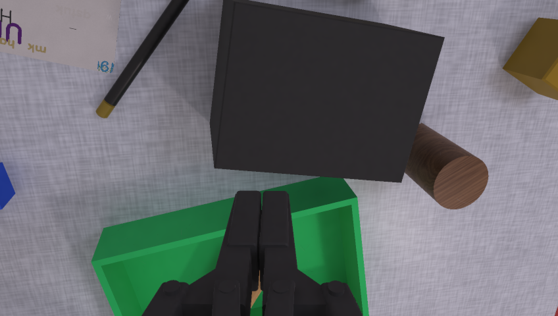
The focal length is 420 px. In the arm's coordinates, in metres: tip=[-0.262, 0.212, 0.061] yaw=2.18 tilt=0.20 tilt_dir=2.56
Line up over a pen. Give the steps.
Pen: pixel (141, 57)
Spot straight below the gripper: (244, 150)
Gap right in the image ≈ -0.057 m
Gap up in the image ≈ 0.039 m
Image right, in the arm's axes = (cos(yaw), sin(yaw)) = (cos(2.18), sin(2.18)) = (-0.572, 0.820)
Image up, in the arm's axes = (-sin(yaw), cos(yaw)) = (-0.820, -0.572)
Move = gap right × image right + gap up × image up = -0.057 × (-0.572, 0.820) + 0.039 × (-0.820, -0.572) = (0.001, -0.069) m
Target = tip + move = (-0.262, 0.212) + (0.001, -0.069) = (-0.261, 0.143) m
Distance to move = √(0.001² + (-0.069)²) = 0.069 m
Lined up to begin with (within 0.02 m)? 0.069 ≥ 0.02, so no
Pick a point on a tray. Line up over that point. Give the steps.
Tray: pixel (314, 234)
Spot straight below the gripper: (244, 150)
Gap right in the image ≈ 0.063 m
Gap up in the image ≈ -0.112 m
Image right, in the arm's axes = (cos(yaw), sin(yaw)) = (cos(2.18), sin(2.18)) = (-0.572, 0.820)
Image up, in the arm's axes = (-sin(yaw), cos(yaw)) = (-0.820, -0.572)
Move = gap right × image right + gap up × image up = 0.063 × (-0.572, 0.820) + (-0.112) × (-0.820, -0.572) = (0.056, 0.116) m
Target = tip + move = (-0.262, 0.212) + (0.056, 0.116) = (-0.206, 0.328) m
Distance to move = √(0.056² + 0.116²) = 0.129 m
Lined up to begin with (within 0.02 m)? 0.129 ≥ 0.02, so no
